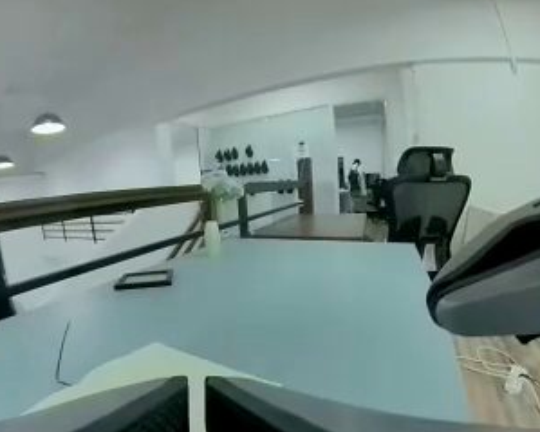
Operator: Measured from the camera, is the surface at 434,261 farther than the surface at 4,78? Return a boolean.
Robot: false
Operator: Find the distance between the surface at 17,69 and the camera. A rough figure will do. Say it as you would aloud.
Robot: two hundred sixty-seven centimetres
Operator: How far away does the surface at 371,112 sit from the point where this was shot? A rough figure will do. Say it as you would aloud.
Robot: four hundred seventy-five centimetres
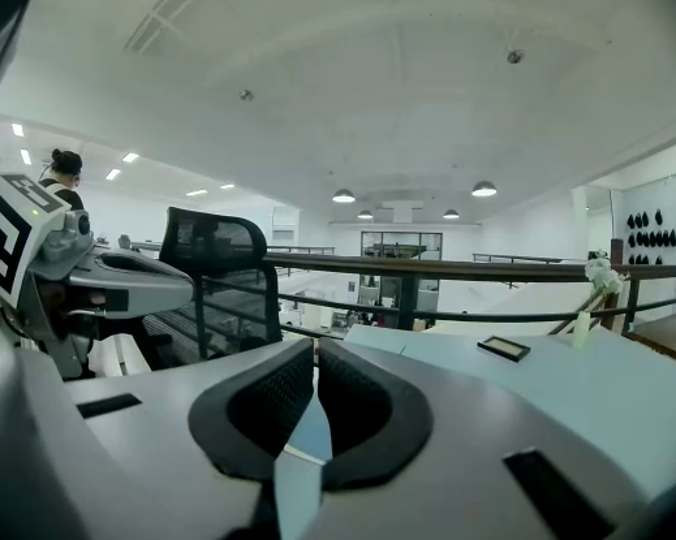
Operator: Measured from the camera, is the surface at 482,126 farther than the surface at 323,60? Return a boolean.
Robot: true
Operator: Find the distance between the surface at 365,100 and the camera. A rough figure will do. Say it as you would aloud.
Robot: two hundred fifty-five centimetres
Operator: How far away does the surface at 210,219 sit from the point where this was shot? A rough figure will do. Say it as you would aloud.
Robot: fifty centimetres
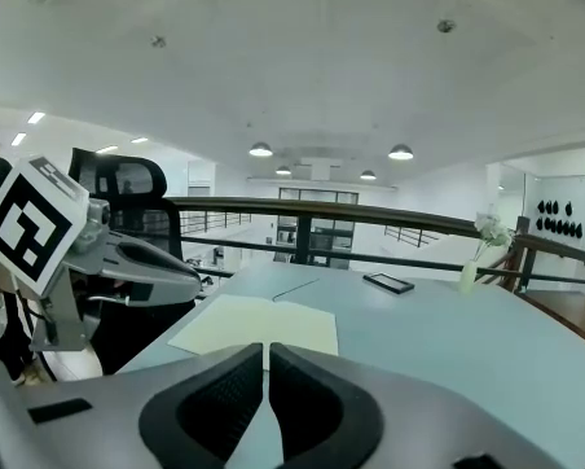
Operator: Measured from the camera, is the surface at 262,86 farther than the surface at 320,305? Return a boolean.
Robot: true
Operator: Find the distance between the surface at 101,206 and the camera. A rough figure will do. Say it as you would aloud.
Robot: thirteen centimetres
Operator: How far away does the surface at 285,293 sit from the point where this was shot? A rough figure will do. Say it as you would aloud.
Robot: fifty-three centimetres
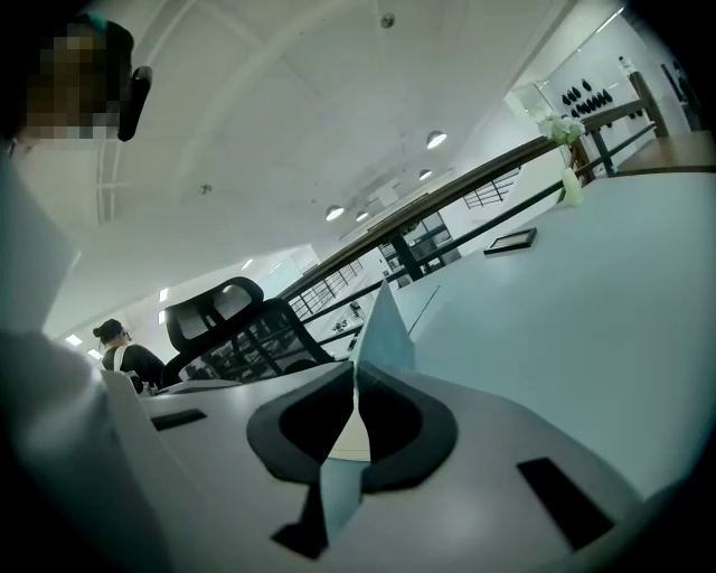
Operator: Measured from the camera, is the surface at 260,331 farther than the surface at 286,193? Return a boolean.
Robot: false
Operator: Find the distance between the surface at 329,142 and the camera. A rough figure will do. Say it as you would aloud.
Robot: three hundred four centimetres
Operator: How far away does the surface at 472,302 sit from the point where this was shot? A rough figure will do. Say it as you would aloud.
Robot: thirty-two centimetres
